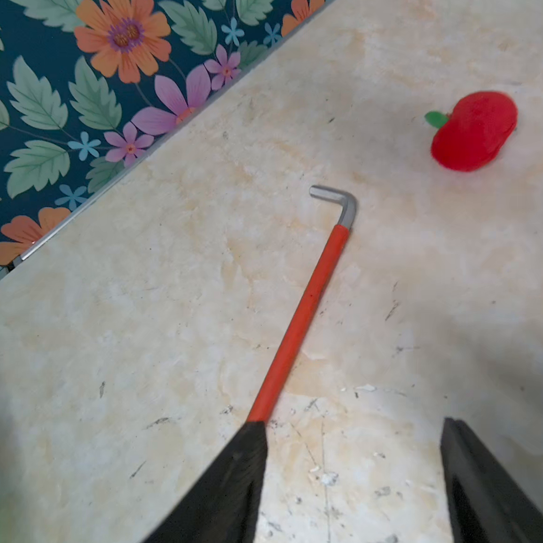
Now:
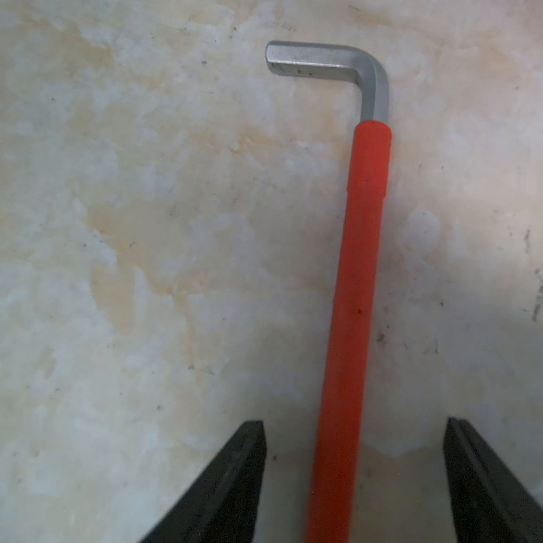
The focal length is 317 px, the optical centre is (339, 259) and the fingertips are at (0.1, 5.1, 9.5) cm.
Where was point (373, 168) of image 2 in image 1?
[335, 244]
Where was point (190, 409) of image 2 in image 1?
[243, 323]
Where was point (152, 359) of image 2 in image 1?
[235, 301]
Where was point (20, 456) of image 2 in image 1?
[181, 325]
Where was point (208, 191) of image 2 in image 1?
[273, 241]
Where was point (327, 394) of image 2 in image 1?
[291, 325]
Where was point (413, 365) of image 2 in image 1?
[330, 326]
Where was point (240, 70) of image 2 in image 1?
[300, 193]
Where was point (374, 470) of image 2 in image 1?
[302, 363]
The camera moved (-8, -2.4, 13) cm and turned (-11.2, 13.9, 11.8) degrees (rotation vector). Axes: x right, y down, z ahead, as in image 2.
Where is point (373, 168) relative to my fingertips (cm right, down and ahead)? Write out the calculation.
Same point in image 1: (335, 244)
Lens distortion: small
Without the rotation = (335, 244) rotated by (11.2, -13.9, -11.8) degrees = (245, 188)
Disparity in x = 245 - 373 = -128 px
Pixels from centre = 245 - 339 = -94 px
Depth = (focal length · move right - pixels from centre · move ahead) / disparity = (317 · (-8) - (-94) · 13) / (-128) = (-2536 - (-1222)) / (-128) = -1314 / (-128) = 10.3 cm
Right of the camera ≈ 1.1 cm
Down from the camera ≈ -2.8 cm
From the fingertips = (right, down, depth) - fingertips = (1.1, -2.8, 10.3) - (0.1, 5.1, 9.5) = (1.0, -7.9, 0.8) cm
Is that point where the fingertips would close? no
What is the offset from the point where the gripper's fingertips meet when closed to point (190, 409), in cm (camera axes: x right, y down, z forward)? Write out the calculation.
Same point in image 1: (243, 323)
Lens distortion: small
Without the rotation = (243, 323) rotated by (11.2, -13.9, -11.8) degrees = (166, 292)
Disparity in y = 292 - 409 = -117 px
Pixels from centre = 292 - 259 = 33 px
Depth = (focal length · move down - pixels from centre · move ahead) / disparity = (317 · (-2.4) - 33 · 13) / (-117) = (-760.8 - 429) / (-117) = -1189.8 / (-117) = 10.2 cm
Right of the camera ≈ -4.8 cm
Down from the camera ≈ 4.5 cm
From the fingertips = (right, down, depth) - fingertips = (-4.8, 4.5, 10.2) - (0.1, 5.1, 9.5) = (-4.9, -0.6, 0.7) cm
Is that point where the fingertips would close? maybe
